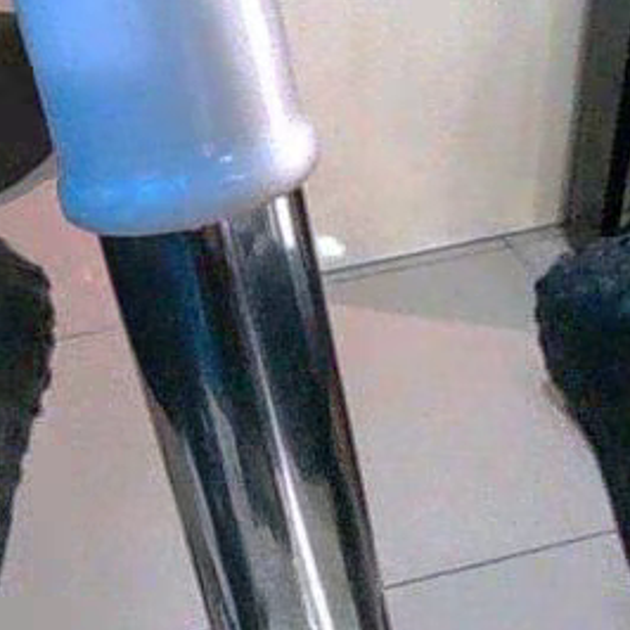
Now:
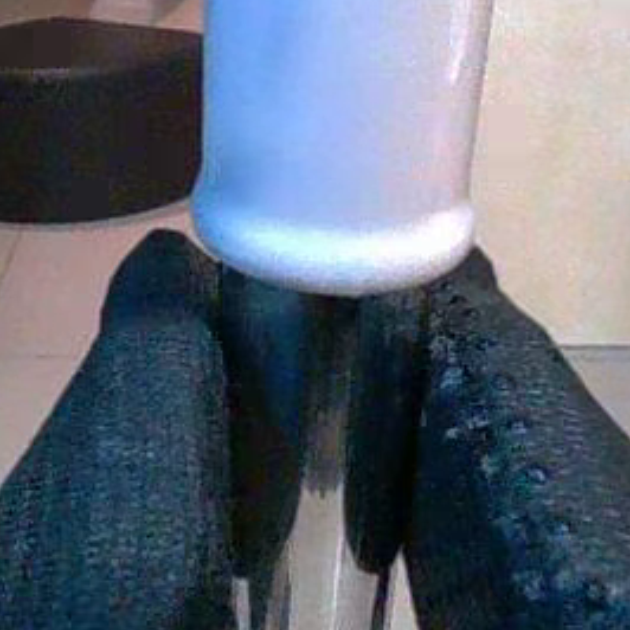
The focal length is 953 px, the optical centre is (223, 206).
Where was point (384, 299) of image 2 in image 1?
moved
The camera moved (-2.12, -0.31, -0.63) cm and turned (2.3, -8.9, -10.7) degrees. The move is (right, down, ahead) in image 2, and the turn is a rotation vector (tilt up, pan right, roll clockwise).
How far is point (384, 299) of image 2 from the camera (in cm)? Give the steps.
Match in image 1: it moved, so can't triangulate
Depth ≈ 7.2 cm
